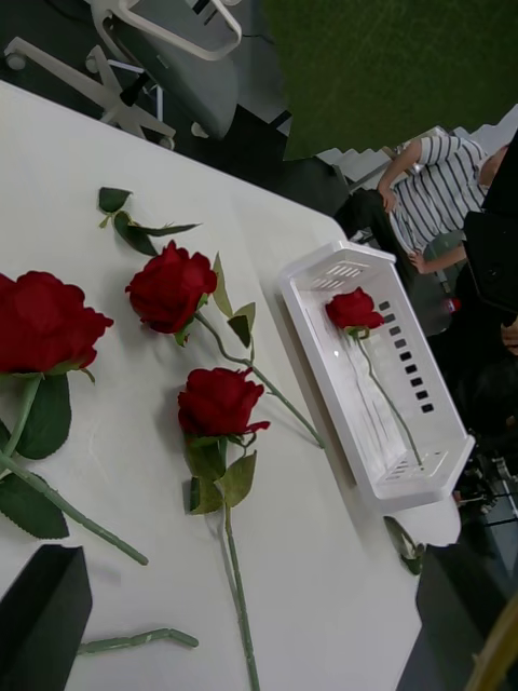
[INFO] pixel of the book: Not in the image.
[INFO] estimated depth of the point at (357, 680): 18 inches.
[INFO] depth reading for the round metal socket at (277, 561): Not in view.
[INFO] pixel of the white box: (323, 323)
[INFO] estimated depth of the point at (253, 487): 17 inches.
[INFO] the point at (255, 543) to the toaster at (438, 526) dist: No toaster in view.
